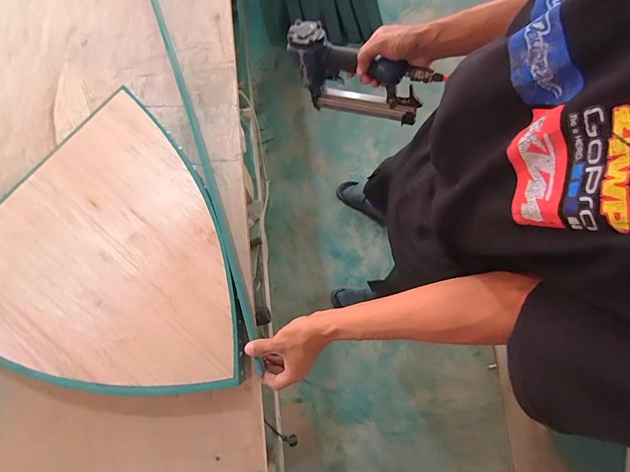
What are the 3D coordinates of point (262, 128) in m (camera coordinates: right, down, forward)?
(-0.231, -0.470, 1.534)

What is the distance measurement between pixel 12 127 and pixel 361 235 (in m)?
1.117

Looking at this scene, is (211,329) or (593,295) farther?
(211,329)

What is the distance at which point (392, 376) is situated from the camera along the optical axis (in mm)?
1334

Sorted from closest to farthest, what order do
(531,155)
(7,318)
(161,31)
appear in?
1. (531,155)
2. (7,318)
3. (161,31)

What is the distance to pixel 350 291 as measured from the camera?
138.2cm

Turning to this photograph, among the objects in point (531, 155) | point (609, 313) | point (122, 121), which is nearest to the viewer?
point (609, 313)

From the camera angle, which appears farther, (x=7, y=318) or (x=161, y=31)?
(x=161, y=31)

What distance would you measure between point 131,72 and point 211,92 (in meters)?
0.164

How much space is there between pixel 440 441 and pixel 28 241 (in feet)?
4.512

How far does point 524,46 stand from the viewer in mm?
270

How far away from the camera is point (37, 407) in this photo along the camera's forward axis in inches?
21.55

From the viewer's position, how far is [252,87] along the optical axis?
1551 mm

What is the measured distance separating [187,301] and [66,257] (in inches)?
8.20

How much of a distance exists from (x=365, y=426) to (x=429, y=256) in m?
1.078

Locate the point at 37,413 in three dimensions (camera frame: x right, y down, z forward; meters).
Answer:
(-0.432, 0.276, 0.548)

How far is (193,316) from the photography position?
55.0 cm

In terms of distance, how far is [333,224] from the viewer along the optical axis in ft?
4.852

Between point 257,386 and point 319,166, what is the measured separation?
1106 mm

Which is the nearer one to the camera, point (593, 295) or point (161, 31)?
point (593, 295)

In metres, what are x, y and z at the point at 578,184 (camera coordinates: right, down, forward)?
(0.172, -0.034, 0.230)

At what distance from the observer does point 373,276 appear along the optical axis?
1.435 metres

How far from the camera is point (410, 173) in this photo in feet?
1.778
